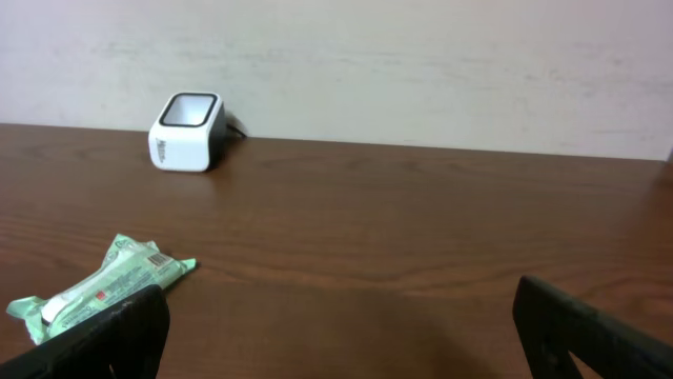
Moving sideways at a steady speed, the packet seen at (100, 290) would exit the picture quickest by heading which way, left or right?
left

Would the scanner seen at (186, 132) take up less of the picture if it were relocated to the packet seen at (100, 290)'s position?
no

In standard image coordinates, is the x value of the scanner seen at (186, 132) greater than half the image width?
no

